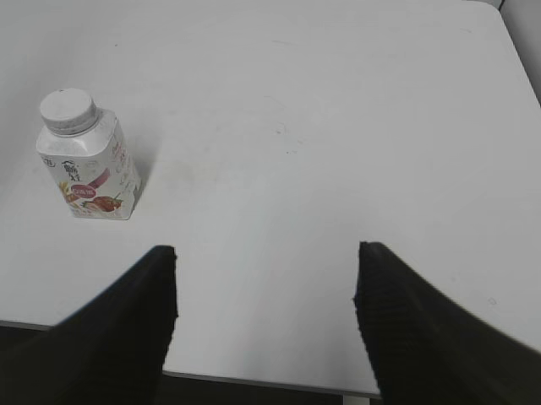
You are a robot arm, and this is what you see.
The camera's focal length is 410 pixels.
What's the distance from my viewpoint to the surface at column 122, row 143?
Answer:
around 355 mm
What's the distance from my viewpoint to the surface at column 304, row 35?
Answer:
around 583 mm
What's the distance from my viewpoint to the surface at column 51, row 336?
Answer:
around 74 mm
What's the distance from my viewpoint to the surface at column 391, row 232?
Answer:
around 393 mm
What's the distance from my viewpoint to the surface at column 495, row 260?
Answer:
around 377 mm
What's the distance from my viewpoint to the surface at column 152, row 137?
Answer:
around 464 mm
